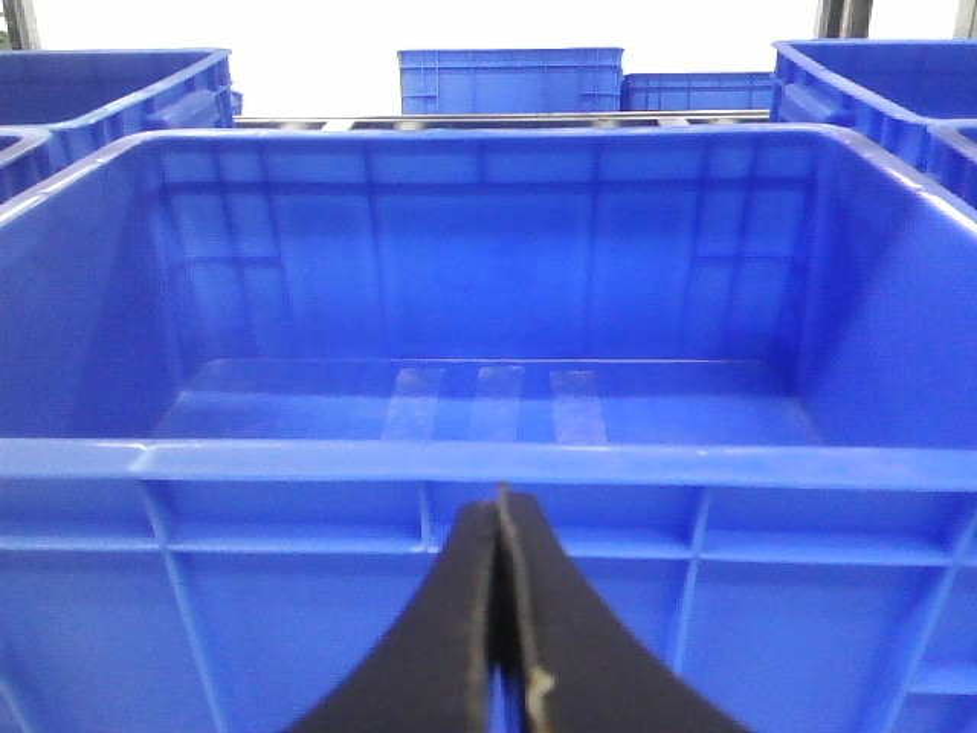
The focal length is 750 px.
The lateral offset of the empty blue box at (307,460) from the gripper fingertips is 5 centimetres left.
Along the gripper's pointing direction, the empty blue box at (307,460) lies ahead of the fingertips by 7 centimetres.
